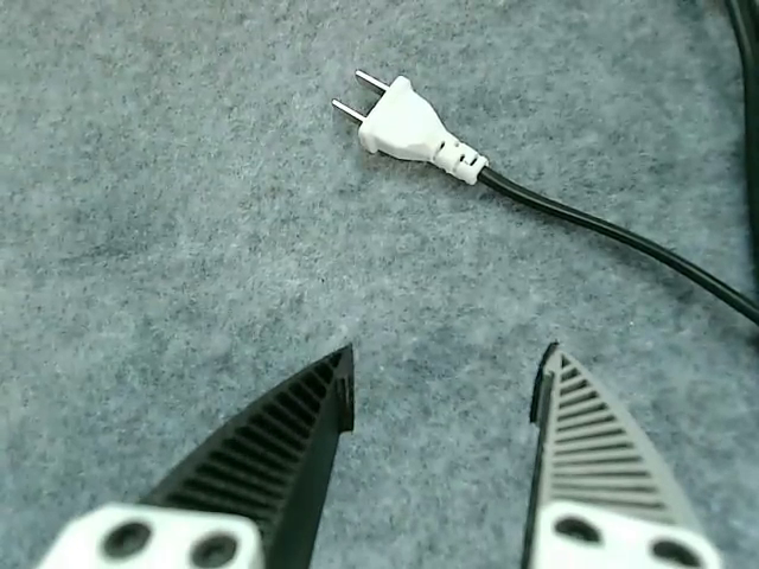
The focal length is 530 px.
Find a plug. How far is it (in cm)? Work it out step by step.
Position in the image: (404, 129)
Endpoints: (388, 154), (433, 109)
Span in the image = √((433 − 388)² + (154 − 109)²) = 64 px
True span ≈ 1.9 cm
Distance = focal length × true span / span in the image = 530 × 1.9 / 64 = 15.7 cm
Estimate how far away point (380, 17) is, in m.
0.187
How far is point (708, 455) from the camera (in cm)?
13.6
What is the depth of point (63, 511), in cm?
16.7
